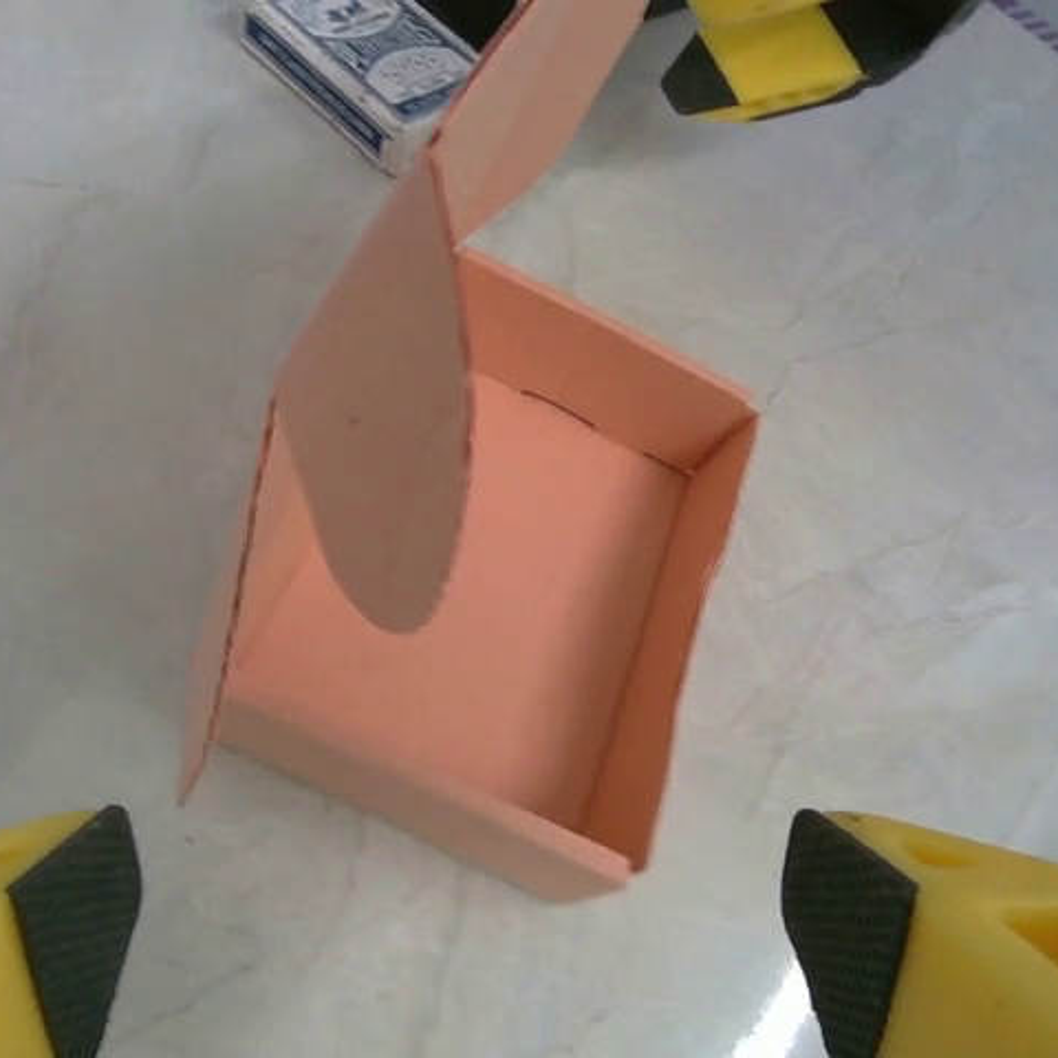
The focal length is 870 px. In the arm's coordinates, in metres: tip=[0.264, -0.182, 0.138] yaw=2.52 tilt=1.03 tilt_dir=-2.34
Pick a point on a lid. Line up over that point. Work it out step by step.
Lid: at (391, 419)
Spot straight below the gripper: (329, 967)
Error right in the image ≈ -0.015 m (measured in the arm's xy plane; from this camera angle, the point appears right of the landing spot)
Error up in the image ≈ 0.028 m
Image right, in the arm's axes = (cos(yaw), sin(yaw)) = (cos(2.52), sin(2.52)) = (-0.813, 0.582)
Image up, in the arm's axes = (-sin(yaw), cos(yaw)) = (-0.582, -0.813)
Move = error right * image right + error up * image up = -0.015 * (-0.813, 0.582) + 0.028 * (-0.582, -0.813) = (-0.004, -0.031) m
Target = tip + move = (0.264, -0.182) + (-0.004, -0.031) = (0.260, -0.213) m
Length of the move = sqrt((-0.004)^2 + (-0.031)^2) = 0.031 m
Lined up already (within 0.02 m)? 0.031 >= 0.02, so no
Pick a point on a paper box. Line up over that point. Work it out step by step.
Paper box: at (490, 640)
Spot straight below the gripper: (329, 967)
Error right in the image ≈ 0.039 m
Error up in the image ≈ 0.083 m
Image right, in the arm's axes = (cos(yaw), sin(yaw)) = (cos(2.52), sin(2.52)) = (-0.813, 0.582)
Image up, in the arm's axes = (-sin(yaw), cos(yaw)) = (-0.582, -0.813)
Move = error right * image right + error up * image up = 0.039 * (-0.813, 0.582) + 0.083 * (-0.582, -0.813) = (-0.080, -0.045) m
Target = tip + move = (0.264, -0.182) + (-0.080, -0.045) = (0.184, -0.227) m
Length of the move = sqrt((-0.080)^2 + (-0.045)^2) = 0.092 m
Lined up already (within 0.02 m)? 0.092 >= 0.02, so no
